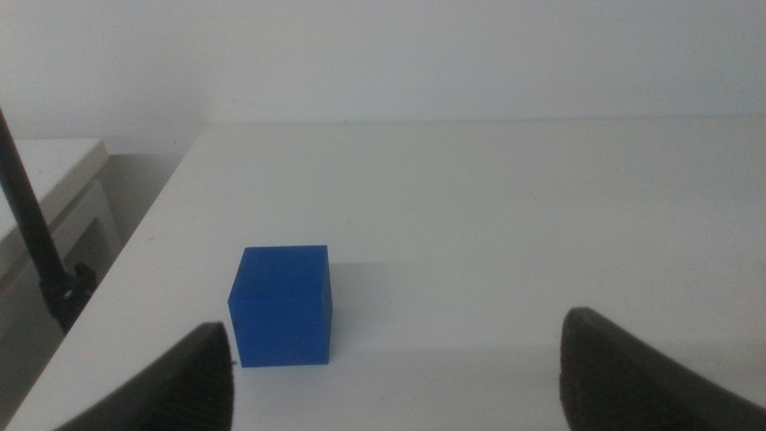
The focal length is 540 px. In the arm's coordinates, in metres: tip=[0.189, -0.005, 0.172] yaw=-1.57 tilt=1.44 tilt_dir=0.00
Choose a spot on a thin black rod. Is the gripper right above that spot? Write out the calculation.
Thin black rod: pixel (19, 193)
Spot straight below the gripper: below the image
Error right in the image: about -0.292 m
Error up in the image: about 0.299 m
Image right, in the arm's axes = (cos(yaw), sin(yaw)) = (cos(-1.57), sin(-1.57)) = (0.001, -1.000)
Image up, in the arm's axes = (-sin(yaw), cos(yaw)) = (1.000, 0.001)
Move = error right * image right + error up * image up = -0.292 * (0.001, -1.000) + 0.299 * (1.000, 0.001) = (0.299, 0.292) m
New position = tip + move = (0.189, -0.005) + (0.299, 0.292) = (0.488, 0.287) m
Length of the move = sqrt(0.299^2 + 0.292^2) = 0.418 m
Lined up (within 0.02 m)? 0.418 >= 0.02, so no
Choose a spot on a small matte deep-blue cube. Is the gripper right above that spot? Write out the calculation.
Small matte deep-blue cube: pixel (280, 297)
Spot straight below the gripper: below the image
Error right in the image: about -0.062 m
Error up in the image: about 0.148 m
Image right, in the arm's axes = (cos(yaw), sin(yaw)) = (cos(-1.57), sin(-1.57)) = (0.001, -1.000)
Image up, in the arm's axes = (-sin(yaw), cos(yaw)) = (1.000, 0.001)
Move = error right * image right + error up * image up = -0.062 * (0.001, -1.000) + 0.148 * (1.000, 0.001) = (0.148, 0.062) m
New position = tip + move = (0.189, -0.005) + (0.148, 0.062) = (0.337, 0.057) m
Length of the move = sqrt(0.148^2 + 0.062^2) = 0.160 m
Lined up (within 0.02 m)? 0.160 >= 0.02, so no
